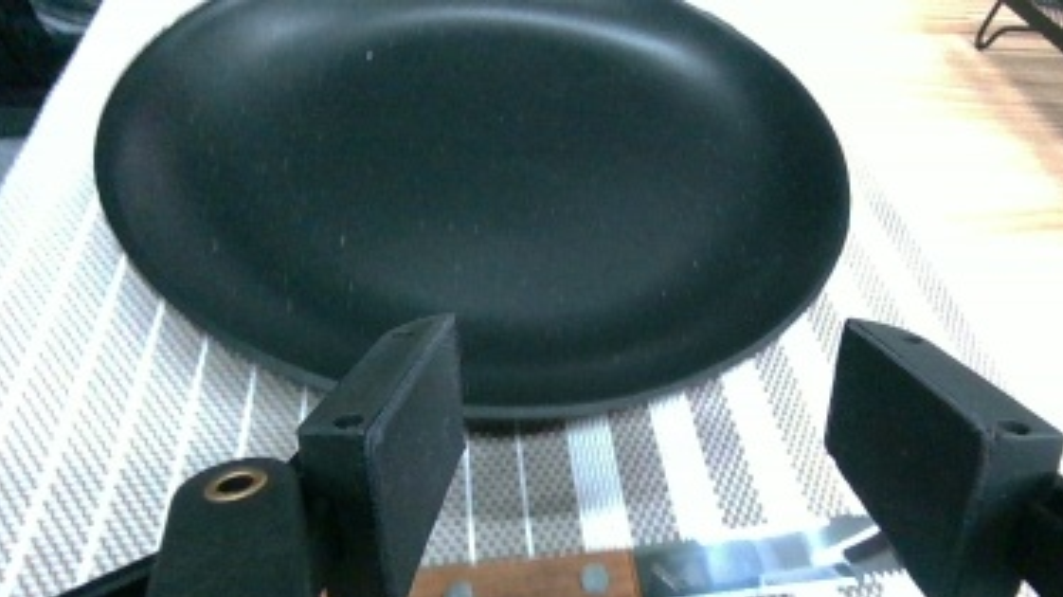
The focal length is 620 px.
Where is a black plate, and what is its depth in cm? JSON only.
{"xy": [547, 166], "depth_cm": 20.9}
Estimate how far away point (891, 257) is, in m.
0.21
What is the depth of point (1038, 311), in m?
0.21
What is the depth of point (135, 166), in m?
0.16
